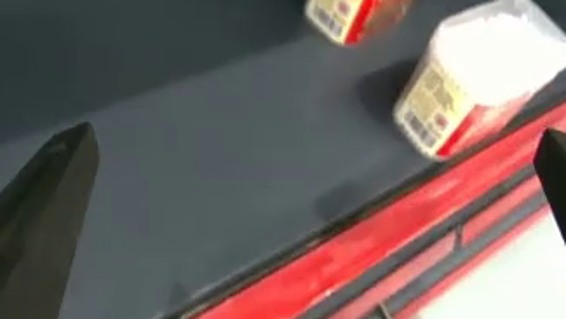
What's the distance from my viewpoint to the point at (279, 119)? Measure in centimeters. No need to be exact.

The point at (279, 119) sits about 38 cm away.

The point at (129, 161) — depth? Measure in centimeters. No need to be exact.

Close to 34 cm.

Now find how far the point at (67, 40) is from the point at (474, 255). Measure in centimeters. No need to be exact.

It comes to 113 cm.

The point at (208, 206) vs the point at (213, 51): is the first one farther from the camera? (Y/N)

N.

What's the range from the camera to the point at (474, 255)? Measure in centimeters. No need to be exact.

Maybe 130 cm.

